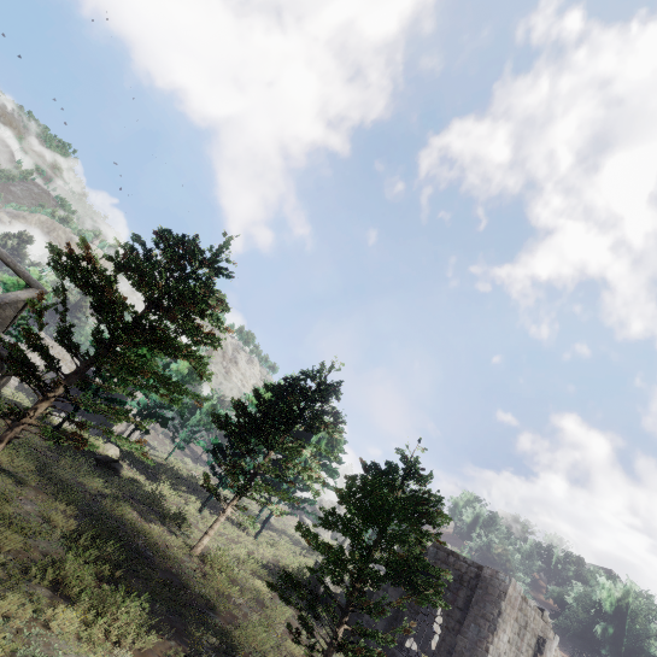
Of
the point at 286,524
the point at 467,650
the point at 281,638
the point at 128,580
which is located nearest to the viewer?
the point at 128,580

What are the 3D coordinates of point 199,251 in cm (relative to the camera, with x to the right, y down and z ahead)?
(-437, -259, 1320)

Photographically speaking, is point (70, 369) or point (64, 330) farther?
point (70, 369)

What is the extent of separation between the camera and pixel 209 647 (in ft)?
36.0

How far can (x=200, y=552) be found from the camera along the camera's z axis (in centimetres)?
1787

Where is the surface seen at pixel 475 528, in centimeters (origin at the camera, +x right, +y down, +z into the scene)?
(2935, 4003, 7570)

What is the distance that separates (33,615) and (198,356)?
7.55 metres

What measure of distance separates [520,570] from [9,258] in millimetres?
82772

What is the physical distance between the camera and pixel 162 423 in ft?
108

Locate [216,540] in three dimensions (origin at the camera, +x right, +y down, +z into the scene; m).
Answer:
(-6.46, 12.29, 22.13)

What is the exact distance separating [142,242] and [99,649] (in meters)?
12.1

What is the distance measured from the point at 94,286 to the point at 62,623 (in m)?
8.60

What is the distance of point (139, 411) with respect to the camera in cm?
3214

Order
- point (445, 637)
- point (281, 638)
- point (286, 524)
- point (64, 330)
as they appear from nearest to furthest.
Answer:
point (64, 330)
point (281, 638)
point (445, 637)
point (286, 524)

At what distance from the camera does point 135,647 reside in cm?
887

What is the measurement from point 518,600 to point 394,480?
1073 cm

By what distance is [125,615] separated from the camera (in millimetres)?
9020

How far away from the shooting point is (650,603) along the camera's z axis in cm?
4083

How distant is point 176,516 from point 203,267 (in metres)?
13.9

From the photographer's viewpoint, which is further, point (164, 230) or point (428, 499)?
point (164, 230)

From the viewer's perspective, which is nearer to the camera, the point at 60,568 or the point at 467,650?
the point at 60,568

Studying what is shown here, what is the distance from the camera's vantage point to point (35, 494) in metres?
13.8

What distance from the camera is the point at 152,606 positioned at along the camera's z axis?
11.3 m
